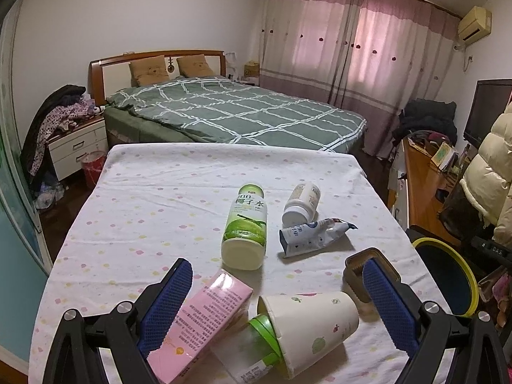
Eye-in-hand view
Can you measure the pink box seen at (202, 324) to the white bottle seen at (302, 203)? [cm] Answer: ~22.0 cm
How wide is the green drink bottle seen at (247, 221) where the fingers would close on it? [cm] Answer: ~4.8 cm
The crumpled blue-white wrapper seen at (313, 235) from the bed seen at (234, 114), distance? [cm] Answer: ~133.6 cm
